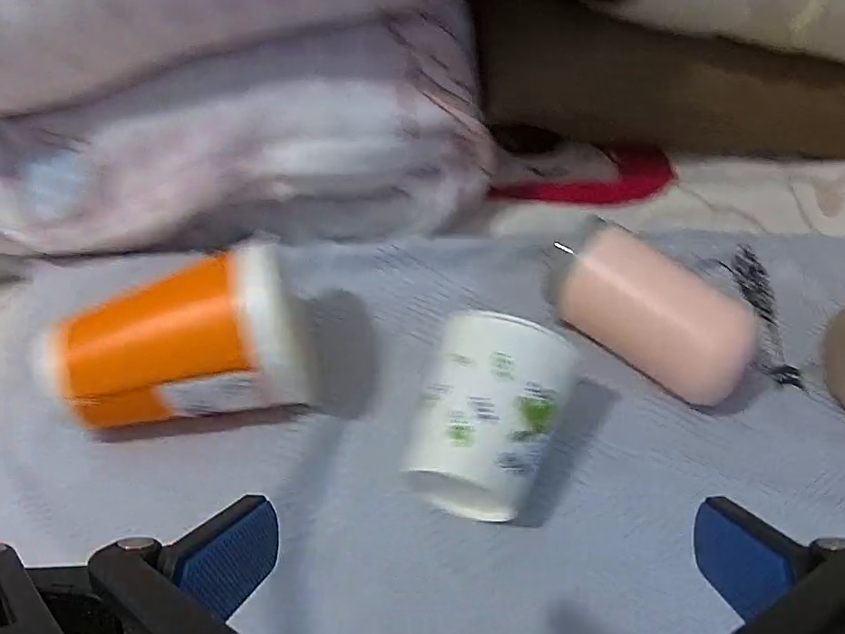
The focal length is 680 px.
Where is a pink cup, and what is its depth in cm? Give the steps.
Position in the image: (654, 321)
Edge pixels: (573, 262), (745, 372)
Span in the image = √((745 - 573)² + (372 - 262)²) = 204 px
Real span ≈ 11.0 cm
Distance = focal length · real span / span in the image = 680 · 11.0 / 204 = 36.7 cm
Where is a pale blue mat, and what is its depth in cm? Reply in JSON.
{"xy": [382, 602], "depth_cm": 29.5}
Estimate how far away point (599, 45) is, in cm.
47.6
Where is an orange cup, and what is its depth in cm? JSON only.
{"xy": [173, 353], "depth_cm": 30.1}
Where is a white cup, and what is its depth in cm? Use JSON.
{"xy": [486, 416], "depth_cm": 29.5}
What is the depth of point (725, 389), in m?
0.35
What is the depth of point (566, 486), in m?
0.34
